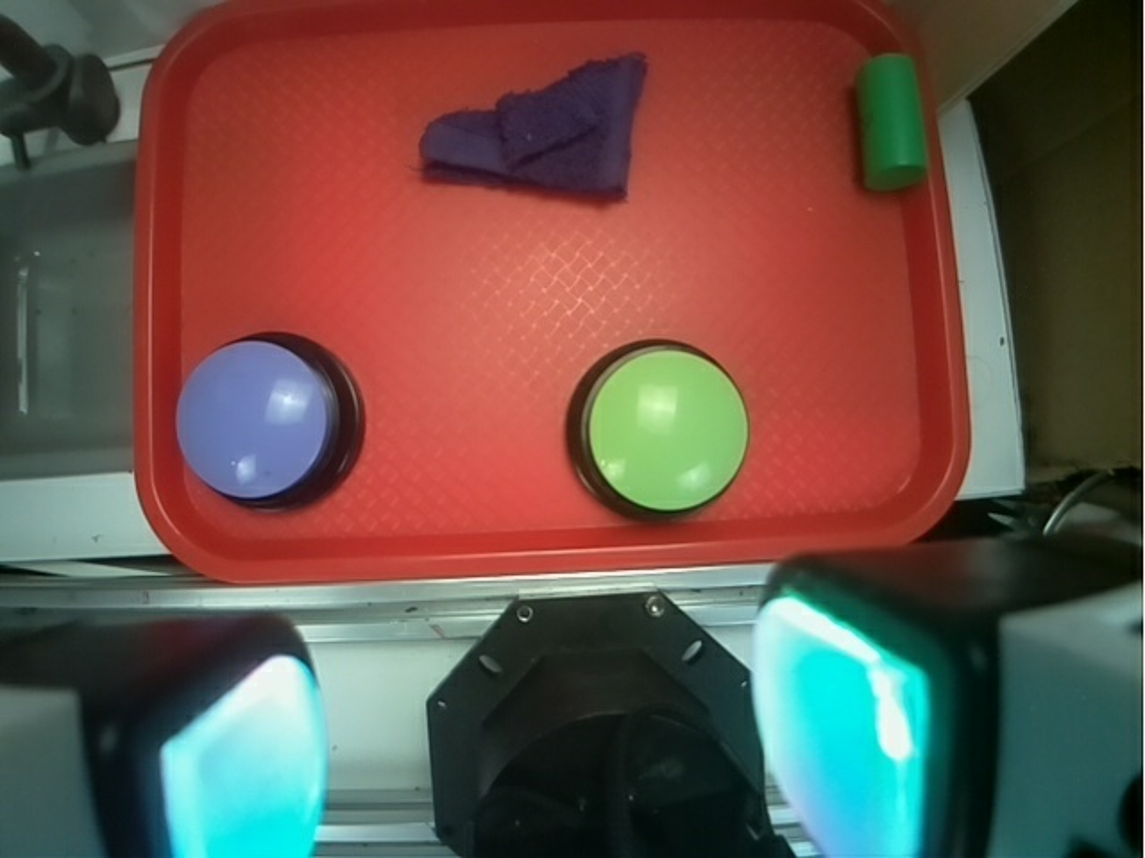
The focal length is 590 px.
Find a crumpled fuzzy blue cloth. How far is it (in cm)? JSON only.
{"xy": [537, 143], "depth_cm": 28.3}
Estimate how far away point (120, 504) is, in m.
0.294
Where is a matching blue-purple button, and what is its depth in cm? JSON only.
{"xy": [260, 419], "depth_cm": 26.2}
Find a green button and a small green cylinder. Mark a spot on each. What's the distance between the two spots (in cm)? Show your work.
Green button: at (668, 429), depth ≈ 26.4 cm
Small green cylinder: at (890, 122), depth ≈ 28.3 cm
Difference in the image plane ≈ 19.6 cm
Depth difference = 28.3 − 26.4 = 1.9 cm
Distance = √(difference in the image plane² + depth difference²) = √(19.6² + 1.9²) = 19.7 cm
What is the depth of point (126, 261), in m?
0.300
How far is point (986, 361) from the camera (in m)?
0.306
